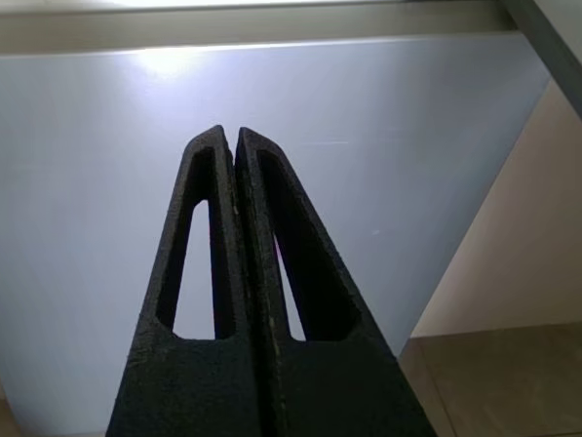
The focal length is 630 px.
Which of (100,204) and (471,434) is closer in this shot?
(100,204)

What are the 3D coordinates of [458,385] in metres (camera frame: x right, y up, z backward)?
(0.298, -0.304, -1.256)

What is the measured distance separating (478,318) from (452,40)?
71.2 centimetres

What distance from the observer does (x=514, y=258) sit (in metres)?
1.053

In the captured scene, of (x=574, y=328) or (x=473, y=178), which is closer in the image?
(x=473, y=178)

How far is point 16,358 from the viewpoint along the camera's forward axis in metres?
0.820

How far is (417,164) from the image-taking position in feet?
2.301

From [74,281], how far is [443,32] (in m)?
0.476

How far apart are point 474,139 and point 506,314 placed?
59.3cm

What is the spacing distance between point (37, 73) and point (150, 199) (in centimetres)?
19.0

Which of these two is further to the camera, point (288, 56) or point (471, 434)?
point (471, 434)

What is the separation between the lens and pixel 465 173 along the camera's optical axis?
731mm

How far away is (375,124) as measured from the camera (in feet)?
2.097

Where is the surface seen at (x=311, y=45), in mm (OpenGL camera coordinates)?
(16, 150, -546)

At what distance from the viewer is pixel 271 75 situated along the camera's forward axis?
56.1cm

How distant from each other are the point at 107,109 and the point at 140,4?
0.101 meters

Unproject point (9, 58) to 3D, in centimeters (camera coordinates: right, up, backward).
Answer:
(-23.0, 13.1, -47.9)

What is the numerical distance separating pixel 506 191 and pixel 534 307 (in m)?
0.364

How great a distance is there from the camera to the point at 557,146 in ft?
2.868

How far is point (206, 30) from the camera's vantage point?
0.536 meters

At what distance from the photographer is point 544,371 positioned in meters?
1.306

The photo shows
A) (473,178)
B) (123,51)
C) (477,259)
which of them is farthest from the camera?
(477,259)

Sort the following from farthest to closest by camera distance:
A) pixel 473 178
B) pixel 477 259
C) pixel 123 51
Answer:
pixel 477 259 → pixel 473 178 → pixel 123 51
